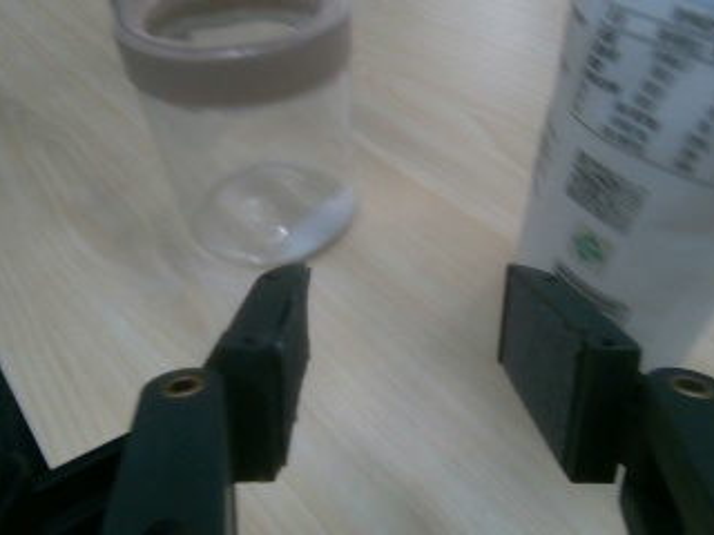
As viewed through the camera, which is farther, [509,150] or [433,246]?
[509,150]

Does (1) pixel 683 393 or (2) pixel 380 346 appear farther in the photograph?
(2) pixel 380 346

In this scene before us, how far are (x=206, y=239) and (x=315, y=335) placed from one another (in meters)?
0.065

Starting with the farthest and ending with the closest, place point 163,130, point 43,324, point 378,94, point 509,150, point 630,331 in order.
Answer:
1. point 378,94
2. point 509,150
3. point 43,324
4. point 163,130
5. point 630,331

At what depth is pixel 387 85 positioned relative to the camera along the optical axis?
0.314 meters

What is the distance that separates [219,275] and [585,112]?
151 mm

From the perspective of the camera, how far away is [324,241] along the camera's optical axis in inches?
8.34

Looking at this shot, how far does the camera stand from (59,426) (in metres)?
0.162

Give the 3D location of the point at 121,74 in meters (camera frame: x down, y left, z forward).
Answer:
(-0.131, 0.160, 0.329)

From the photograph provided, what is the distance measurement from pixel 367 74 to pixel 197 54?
0.202 metres

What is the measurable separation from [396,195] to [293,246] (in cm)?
6.3

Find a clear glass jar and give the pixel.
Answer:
(239,123)

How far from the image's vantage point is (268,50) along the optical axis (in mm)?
141

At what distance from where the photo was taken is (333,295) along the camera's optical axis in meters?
0.198

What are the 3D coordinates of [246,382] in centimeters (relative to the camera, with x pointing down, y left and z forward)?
(1.7, 1.6, 7.0)

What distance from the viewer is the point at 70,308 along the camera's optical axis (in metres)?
0.197

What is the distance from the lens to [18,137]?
28.3cm

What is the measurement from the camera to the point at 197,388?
66 mm
